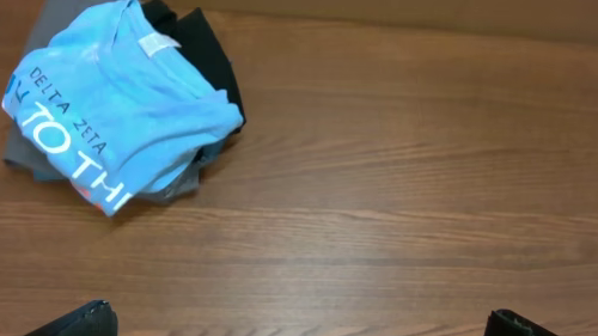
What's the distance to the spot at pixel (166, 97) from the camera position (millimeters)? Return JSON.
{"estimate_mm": 462}
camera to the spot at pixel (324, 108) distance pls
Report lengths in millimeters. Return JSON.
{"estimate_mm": 649}
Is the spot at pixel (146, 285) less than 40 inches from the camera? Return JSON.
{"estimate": true}
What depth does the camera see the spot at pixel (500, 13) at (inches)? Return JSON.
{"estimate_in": 29.2}
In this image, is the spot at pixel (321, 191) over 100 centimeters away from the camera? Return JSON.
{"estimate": false}
